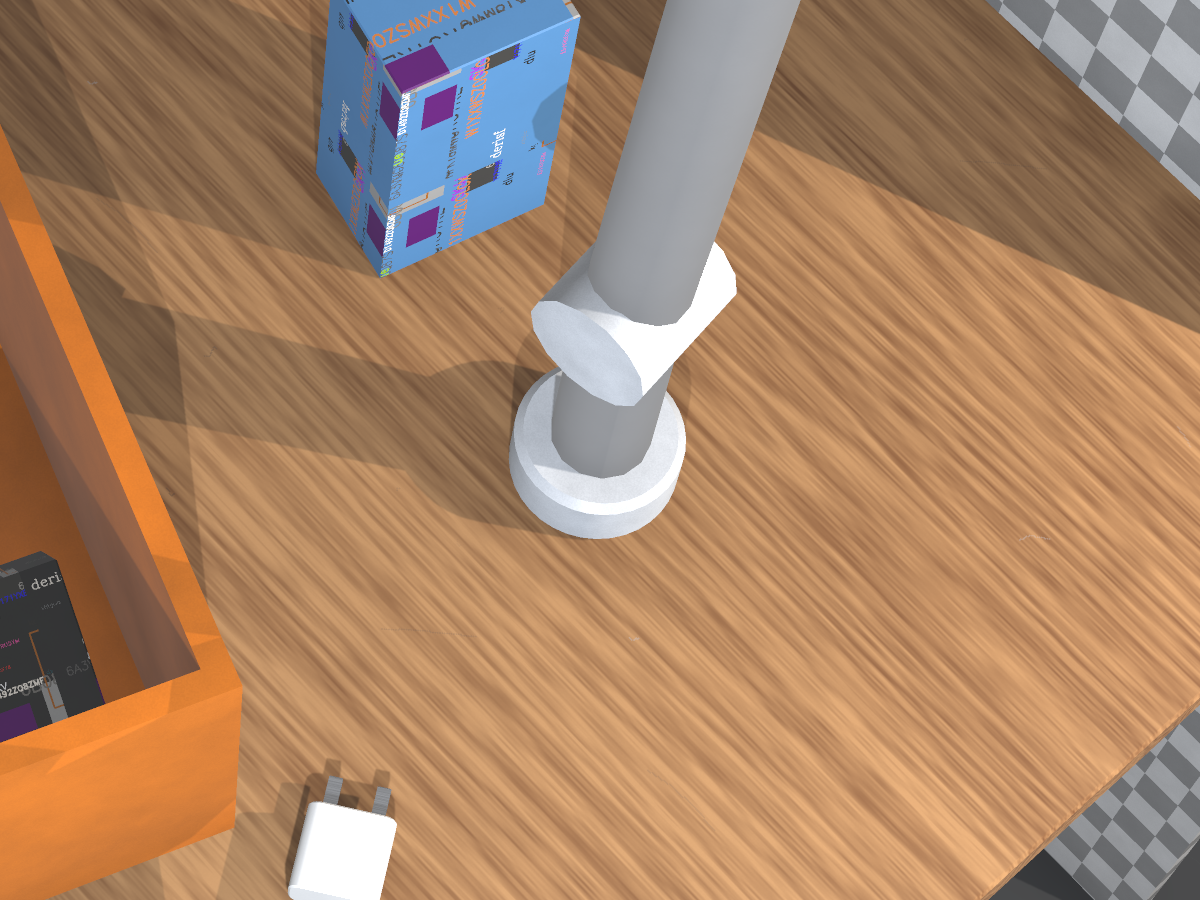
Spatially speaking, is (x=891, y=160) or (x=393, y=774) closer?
(x=393, y=774)

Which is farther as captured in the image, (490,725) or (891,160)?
(891,160)

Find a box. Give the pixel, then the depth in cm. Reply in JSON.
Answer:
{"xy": [440, 117], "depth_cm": 162.2}

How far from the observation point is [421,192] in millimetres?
1679

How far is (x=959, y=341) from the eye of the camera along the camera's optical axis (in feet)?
5.76

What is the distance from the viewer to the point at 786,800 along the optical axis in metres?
1.65

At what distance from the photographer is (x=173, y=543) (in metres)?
1.48

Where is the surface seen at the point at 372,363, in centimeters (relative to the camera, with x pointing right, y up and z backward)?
(-10.8, 4.1, -171.7)

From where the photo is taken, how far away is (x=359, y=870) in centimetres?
158.7

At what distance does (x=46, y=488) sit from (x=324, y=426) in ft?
0.43

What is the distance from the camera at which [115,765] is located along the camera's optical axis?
4.845 ft

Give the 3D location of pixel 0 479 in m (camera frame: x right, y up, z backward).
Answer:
(-0.275, -0.014, -1.667)

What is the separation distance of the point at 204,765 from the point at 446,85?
31.8cm

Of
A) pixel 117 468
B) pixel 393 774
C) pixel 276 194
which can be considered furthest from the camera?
pixel 276 194

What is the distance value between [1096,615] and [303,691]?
37.3 centimetres

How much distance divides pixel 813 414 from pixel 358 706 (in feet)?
0.87

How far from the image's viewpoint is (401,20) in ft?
5.24

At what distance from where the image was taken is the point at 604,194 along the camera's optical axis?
69.71 inches
